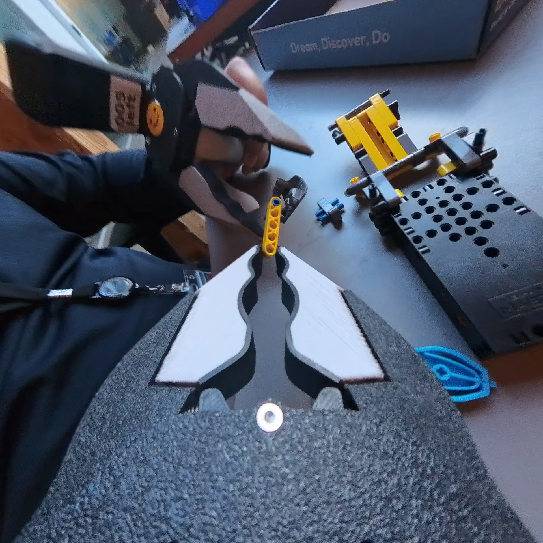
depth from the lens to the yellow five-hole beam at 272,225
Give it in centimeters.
The depth is 14.3 centimeters.
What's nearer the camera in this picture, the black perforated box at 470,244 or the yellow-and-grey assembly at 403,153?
the black perforated box
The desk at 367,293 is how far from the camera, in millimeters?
I'd say 163 millimeters.
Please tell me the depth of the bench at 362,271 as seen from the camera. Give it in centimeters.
17.2 centimeters.
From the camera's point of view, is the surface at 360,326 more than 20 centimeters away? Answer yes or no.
no
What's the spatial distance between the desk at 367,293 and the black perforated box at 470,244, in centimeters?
It's about 6.4 centimeters.
